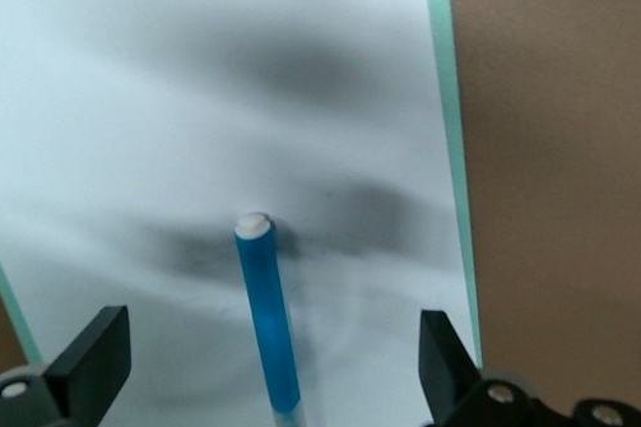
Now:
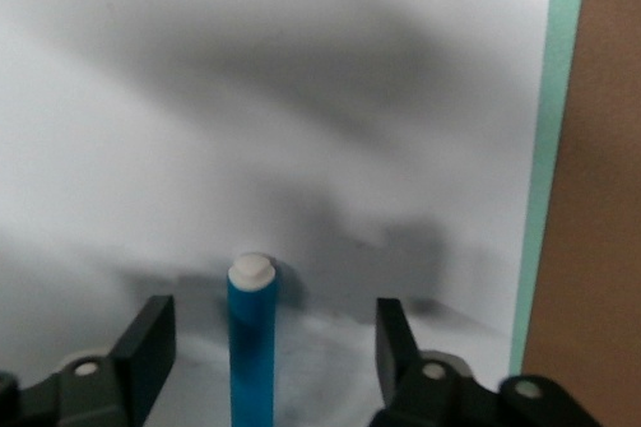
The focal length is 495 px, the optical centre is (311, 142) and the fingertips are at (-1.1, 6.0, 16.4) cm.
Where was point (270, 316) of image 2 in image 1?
[273, 265]
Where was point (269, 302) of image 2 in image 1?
[271, 252]
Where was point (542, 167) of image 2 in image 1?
[453, 134]
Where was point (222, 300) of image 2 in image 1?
[235, 254]
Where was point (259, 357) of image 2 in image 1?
[271, 301]
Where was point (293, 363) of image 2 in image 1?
[298, 297]
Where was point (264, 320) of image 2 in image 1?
[269, 273]
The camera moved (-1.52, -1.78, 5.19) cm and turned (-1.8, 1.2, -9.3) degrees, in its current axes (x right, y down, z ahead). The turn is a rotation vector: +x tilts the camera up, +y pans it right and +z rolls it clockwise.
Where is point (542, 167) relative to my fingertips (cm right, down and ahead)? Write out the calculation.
Same point in image 1: (453, 134)
Lens distortion: small
With the camera's turn undone = (453, 134) rotated by (1.8, -1.2, 9.3) degrees = (443, 141)
Shift in x = 443 - 542 = -99 px
Pixels from centre = 443 - 311 = 132 px
Depth = (focal length * move right - pixels from centre * move ahead) / shift = (495 * (-1.52) - 132 * 5.19) / (-99) = (-752.4 - 685.08) / (-99) = -1437.48 / (-99) = 14.5 cm
Right of the camera = (x - centre x) * depth / focal length = (542 - 311) * 14.5 / 495 = 6.8 cm
Down from the camera = (y - centre y) * depth / focal length = (167 - 142) * 14.5 / 495 = 0.7 cm
Offset = (right, down, depth) - fingertips = (6.8, 0.7, 14.5) - (-1.1, 6.0, 16.4) = (7.9, -5.3, -1.9) cm
If I closed now, would that point be between the fingertips? no
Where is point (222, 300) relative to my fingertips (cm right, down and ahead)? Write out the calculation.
Same point in image 1: (235, 254)
Lens distortion: small
With the camera's turn undone = (235, 254) rotated by (1.8, -1.2, 9.3) degrees = (209, 224)
Shift in y = 224 - 300 = -76 px
Pixels from centre = 224 - 142 = 82 px
Depth = (focal length * move down - pixels from centre * move ahead) / shift = (495 * (-1.78) - 82 * 5.19) / (-76) = (-881.1 - 425.58) / (-76) = -1306.68 / (-76) = 17.2 cm
Right of the camera = (x - centre x) * depth / focal length = (222 - 311) * 17.2 / 495 = -3.1 cm
Down from the camera = (y - centre y) * depth / focal length = (300 - 142) * 17.2 / 495 = 5.5 cm
Offset = (right, down, depth) - fingertips = (-3.1, 5.5, 17.2) - (-1.1, 6.0, 16.4) = (-2.0, -0.5, 0.8) cm
If I closed now, would that point be between the fingertips? maybe
